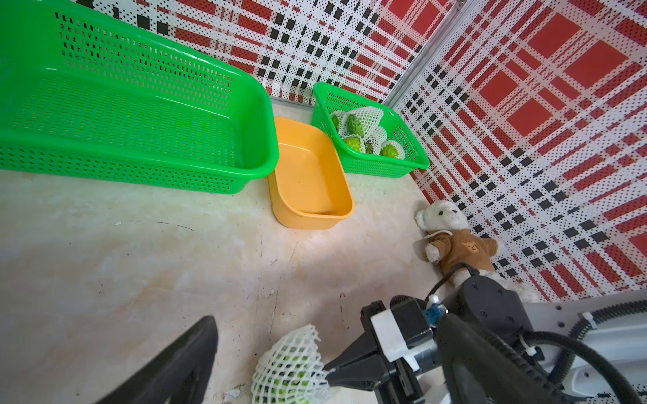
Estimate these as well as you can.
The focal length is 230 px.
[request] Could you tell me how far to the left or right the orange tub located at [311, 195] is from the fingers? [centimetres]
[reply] left by 3.4 cm
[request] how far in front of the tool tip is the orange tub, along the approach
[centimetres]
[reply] 38.6 cm
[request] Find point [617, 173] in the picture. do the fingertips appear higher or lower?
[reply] lower
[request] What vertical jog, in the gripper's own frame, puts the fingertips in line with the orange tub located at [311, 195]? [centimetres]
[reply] down by 12.9 cm
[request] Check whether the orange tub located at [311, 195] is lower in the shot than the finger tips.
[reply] no
